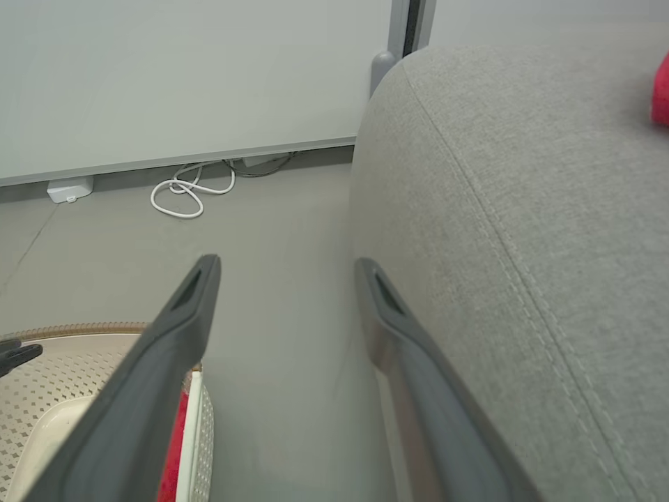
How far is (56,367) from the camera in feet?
1.179

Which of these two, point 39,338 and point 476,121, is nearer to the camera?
point 476,121

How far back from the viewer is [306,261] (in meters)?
0.602

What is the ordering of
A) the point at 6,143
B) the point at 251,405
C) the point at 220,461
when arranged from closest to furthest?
the point at 220,461 → the point at 251,405 → the point at 6,143

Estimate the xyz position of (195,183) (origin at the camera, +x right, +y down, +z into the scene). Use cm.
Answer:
(-31.6, -15.4, 73.4)

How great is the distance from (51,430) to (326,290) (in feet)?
1.409

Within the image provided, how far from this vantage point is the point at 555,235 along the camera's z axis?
17.0 centimetres

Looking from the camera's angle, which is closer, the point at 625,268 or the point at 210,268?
the point at 210,268

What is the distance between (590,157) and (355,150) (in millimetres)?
272

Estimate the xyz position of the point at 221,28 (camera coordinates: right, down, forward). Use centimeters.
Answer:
(-18.4, -36.6, 52.5)

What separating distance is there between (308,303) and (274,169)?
1.205ft

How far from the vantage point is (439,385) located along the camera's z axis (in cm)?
6.7

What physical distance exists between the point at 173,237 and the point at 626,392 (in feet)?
2.171

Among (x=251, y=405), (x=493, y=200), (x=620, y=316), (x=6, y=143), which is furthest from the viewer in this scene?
(x=6, y=143)

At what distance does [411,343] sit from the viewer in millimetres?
76

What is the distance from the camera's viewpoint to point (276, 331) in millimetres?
510

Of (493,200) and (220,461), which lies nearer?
(493,200)

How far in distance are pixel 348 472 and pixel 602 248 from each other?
14.31 inches

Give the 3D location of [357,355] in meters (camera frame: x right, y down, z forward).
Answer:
(0.032, 0.149, 0.489)

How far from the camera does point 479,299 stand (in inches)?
7.00

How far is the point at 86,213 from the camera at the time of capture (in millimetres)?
676

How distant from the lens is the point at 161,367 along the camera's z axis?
0.065 metres

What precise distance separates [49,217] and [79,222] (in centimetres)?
8.7
